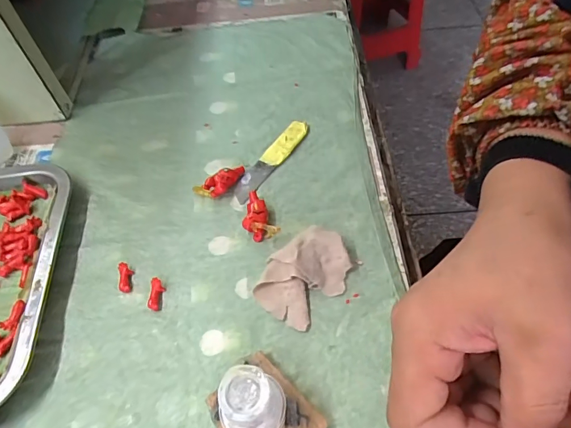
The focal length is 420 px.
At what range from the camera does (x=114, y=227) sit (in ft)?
1.141

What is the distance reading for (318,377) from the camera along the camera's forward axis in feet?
0.874

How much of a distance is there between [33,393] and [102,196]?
162 millimetres

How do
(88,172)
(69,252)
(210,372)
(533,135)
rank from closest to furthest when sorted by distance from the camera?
(533,135)
(210,372)
(69,252)
(88,172)

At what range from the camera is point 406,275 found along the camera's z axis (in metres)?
0.308

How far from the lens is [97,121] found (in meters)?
0.424

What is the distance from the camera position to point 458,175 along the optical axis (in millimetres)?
308

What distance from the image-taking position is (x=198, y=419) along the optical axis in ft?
0.847

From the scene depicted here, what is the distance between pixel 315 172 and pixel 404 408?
225 millimetres

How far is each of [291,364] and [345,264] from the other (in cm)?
8.0

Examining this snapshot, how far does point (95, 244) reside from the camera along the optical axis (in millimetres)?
338

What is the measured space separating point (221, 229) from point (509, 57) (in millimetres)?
243

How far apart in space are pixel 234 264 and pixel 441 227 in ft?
2.976

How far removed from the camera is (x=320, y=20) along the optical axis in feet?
1.571

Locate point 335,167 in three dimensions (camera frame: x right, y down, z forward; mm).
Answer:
(45, -42, 369)

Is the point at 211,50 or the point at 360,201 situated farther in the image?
the point at 211,50

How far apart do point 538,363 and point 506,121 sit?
145 mm

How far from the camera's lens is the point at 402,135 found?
1234 millimetres

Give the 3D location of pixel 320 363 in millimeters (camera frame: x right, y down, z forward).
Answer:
(23, 98, 272)

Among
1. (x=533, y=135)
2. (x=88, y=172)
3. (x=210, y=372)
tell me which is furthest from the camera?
(x=88, y=172)

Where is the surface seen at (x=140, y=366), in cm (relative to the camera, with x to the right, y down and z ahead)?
(-9.8, 10.2, 28.0)

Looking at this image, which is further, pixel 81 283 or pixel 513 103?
pixel 81 283

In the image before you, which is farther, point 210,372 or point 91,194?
point 91,194
